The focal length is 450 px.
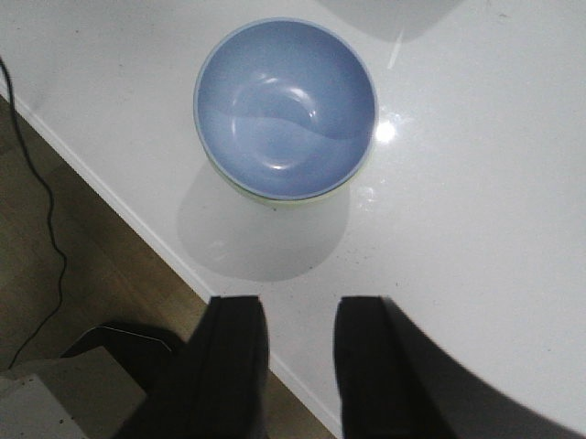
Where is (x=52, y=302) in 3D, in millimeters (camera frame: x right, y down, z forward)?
(-544, 214, 1043)

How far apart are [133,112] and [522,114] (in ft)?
1.170

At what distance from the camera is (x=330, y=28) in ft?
1.488

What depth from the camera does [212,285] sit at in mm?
358

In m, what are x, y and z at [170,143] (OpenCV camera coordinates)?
(-0.106, -0.059, 0.403)

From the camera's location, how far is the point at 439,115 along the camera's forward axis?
0.417m

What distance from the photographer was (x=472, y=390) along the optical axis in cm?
7.5

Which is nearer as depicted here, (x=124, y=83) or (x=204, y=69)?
(x=204, y=69)

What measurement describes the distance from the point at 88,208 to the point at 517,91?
39.62 inches

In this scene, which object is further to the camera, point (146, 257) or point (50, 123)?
point (146, 257)

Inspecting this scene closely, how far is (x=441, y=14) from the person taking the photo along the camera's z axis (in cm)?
46.1

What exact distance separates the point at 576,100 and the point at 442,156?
0.475 feet

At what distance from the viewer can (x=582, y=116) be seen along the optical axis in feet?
1.370

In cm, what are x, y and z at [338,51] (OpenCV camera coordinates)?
(3.7, -12.0, 34.5)

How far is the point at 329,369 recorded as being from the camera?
13.26 inches

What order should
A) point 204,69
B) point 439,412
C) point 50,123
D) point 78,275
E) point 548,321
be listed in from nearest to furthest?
1. point 439,412
2. point 204,69
3. point 548,321
4. point 50,123
5. point 78,275

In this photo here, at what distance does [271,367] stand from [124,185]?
0.640 feet

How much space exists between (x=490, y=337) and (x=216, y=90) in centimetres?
28.2

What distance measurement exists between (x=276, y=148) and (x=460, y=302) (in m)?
0.193

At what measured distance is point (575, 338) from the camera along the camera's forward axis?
346 mm

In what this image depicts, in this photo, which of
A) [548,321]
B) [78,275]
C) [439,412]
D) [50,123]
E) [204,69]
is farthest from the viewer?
[78,275]

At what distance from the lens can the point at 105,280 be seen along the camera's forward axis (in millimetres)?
1063

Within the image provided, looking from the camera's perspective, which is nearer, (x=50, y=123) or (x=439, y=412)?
(x=439, y=412)
